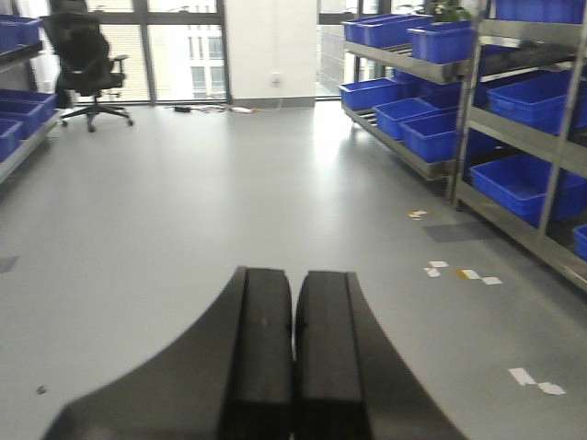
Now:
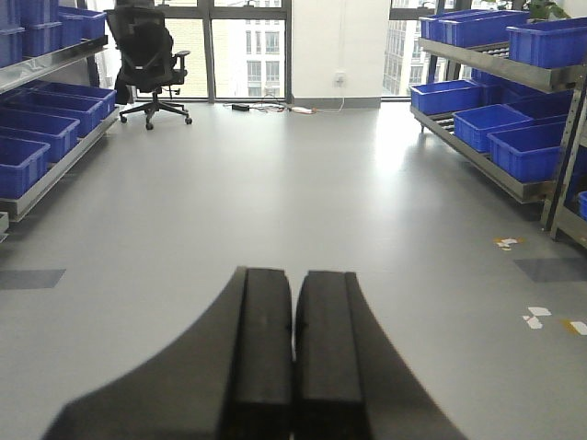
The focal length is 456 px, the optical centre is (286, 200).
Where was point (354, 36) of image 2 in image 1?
[287, 39]
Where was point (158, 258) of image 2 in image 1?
[107, 243]
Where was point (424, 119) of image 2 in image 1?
[352, 114]
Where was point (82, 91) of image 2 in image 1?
[21, 95]
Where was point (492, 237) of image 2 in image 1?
[406, 210]
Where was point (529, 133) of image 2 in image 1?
[435, 120]
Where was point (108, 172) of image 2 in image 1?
[52, 172]
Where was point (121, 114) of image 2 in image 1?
[62, 118]
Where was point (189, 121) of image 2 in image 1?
[131, 123]
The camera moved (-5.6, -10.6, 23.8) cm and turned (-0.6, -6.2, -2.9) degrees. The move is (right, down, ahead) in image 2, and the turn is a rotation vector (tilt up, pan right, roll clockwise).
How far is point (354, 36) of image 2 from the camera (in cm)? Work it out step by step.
Match in image 1: (287, 39)
Lens distortion: small
Without the rotation = (287, 39) rotated by (0.6, 6.2, 2.9) degrees = (345, 34)
Disparity in x = 345 - 354 = -9 px, too small to triangulate
Depth by eye: about 432.1 cm
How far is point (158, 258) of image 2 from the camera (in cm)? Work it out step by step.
Match in image 1: (107, 243)
Lens distortion: small
Without the rotation = (107, 243) rotated by (0.6, 6.2, 2.9) degrees = (160, 229)
Disparity in y = 229 - 258 = -29 px
Pixels from centre = 229 - 200 = 29 px
Depth = (focal length * move down - pixels from centre * move ahead) / disparity = (456 * (-10.6) - 29 * 23.8) / (-29) = (-4833.6 - 690.2) / (-29) = -5523.8 / (-29) = 190.5 cm
